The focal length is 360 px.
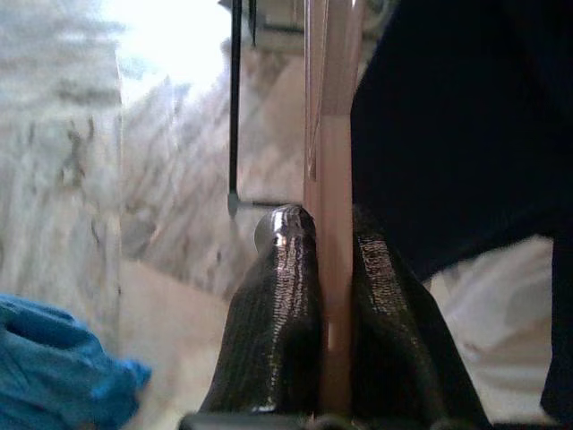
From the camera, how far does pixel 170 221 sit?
33.09 inches

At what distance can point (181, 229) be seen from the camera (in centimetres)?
83.2

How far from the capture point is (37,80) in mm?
1044

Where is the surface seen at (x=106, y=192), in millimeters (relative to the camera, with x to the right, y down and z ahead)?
(-433, -43, 865)

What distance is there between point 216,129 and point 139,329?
56.5 centimetres

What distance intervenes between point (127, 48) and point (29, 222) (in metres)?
0.674

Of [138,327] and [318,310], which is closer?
[318,310]

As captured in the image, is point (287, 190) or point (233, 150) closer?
point (233, 150)

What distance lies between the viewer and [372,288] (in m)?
0.061

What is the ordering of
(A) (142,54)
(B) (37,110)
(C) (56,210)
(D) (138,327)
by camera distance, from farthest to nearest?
(A) (142,54) > (B) (37,110) > (C) (56,210) > (D) (138,327)

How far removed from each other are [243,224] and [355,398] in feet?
2.641

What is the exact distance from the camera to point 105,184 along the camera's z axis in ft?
2.876

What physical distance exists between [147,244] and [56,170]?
31.6cm

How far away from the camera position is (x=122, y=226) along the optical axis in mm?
821

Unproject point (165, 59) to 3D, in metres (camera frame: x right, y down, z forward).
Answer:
(-0.396, -0.488, 1.169)

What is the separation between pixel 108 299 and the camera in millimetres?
726

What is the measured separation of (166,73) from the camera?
1.130 m

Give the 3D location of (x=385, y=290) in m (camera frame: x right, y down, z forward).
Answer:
(0.016, 0.013, 0.061)

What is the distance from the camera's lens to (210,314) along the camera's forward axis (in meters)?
0.732

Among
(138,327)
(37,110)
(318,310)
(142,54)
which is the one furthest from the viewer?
(142,54)

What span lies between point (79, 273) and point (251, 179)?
0.440 metres

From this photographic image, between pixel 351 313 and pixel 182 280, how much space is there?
2.463ft

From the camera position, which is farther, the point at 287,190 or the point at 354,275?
the point at 287,190
